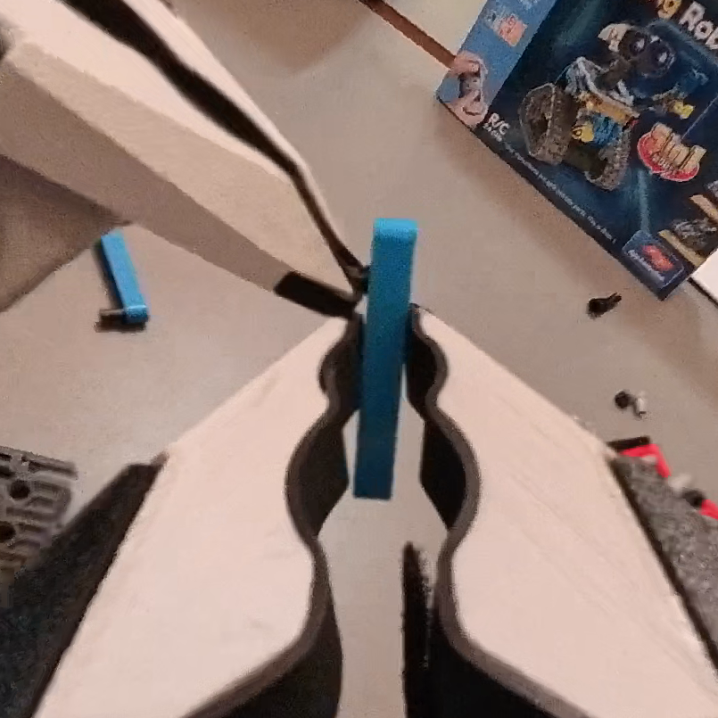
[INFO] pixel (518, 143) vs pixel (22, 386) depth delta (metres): 0.184
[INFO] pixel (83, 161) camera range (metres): 0.106
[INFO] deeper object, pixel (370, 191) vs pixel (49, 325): pixel (370, 191)
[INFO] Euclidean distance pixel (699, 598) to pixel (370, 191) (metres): 0.309
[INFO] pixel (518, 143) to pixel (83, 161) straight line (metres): 0.351
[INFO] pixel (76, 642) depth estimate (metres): 0.071
